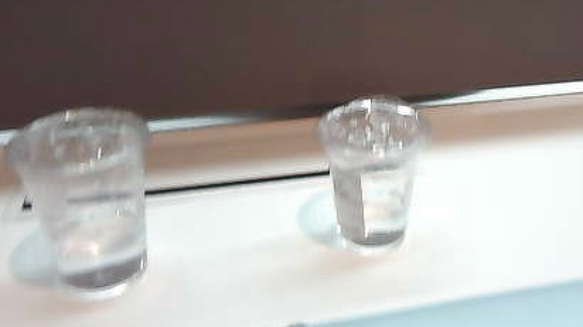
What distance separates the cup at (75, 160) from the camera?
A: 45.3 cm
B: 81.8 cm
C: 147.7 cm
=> A
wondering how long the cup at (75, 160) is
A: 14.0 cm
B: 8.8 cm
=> A
